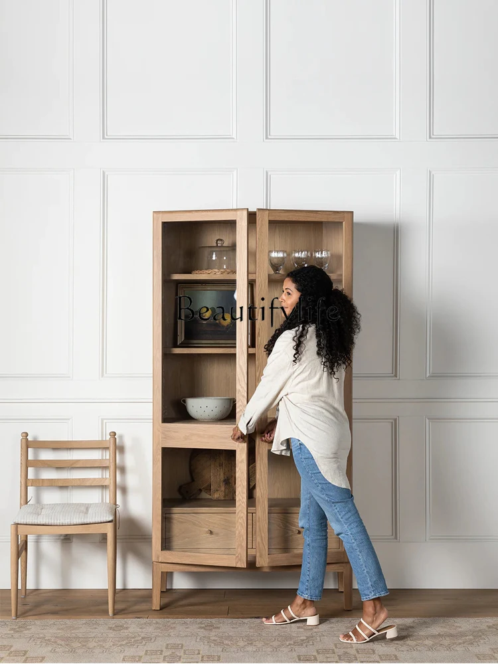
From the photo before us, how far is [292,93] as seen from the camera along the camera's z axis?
3.23 m

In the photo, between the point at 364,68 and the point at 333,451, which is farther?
the point at 364,68

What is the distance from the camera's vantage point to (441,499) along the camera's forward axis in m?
3.21

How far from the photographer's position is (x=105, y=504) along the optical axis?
298cm

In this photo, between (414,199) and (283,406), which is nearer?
(283,406)

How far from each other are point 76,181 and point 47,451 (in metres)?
1.40

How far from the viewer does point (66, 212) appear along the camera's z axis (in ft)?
10.6

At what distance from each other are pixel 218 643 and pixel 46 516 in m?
0.94

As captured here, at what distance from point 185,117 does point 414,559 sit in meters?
2.56

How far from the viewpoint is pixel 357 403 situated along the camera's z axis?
3227 millimetres

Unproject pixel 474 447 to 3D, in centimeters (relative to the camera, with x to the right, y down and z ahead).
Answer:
(116, 60, 322)

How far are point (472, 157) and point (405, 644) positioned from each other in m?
2.34

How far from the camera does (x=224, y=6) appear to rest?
10.6 ft

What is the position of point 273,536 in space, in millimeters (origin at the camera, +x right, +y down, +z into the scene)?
(113, 933, 2840)

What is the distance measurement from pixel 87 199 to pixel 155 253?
609 mm

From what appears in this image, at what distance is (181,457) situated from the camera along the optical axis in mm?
2947

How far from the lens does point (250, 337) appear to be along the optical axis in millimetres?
2893

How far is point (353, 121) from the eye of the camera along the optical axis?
10.6 feet

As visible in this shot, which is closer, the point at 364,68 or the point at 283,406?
the point at 283,406

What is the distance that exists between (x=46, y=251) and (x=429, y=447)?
2223 millimetres

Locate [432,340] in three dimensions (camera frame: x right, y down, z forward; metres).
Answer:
(0.95, 0.04, 3.24)
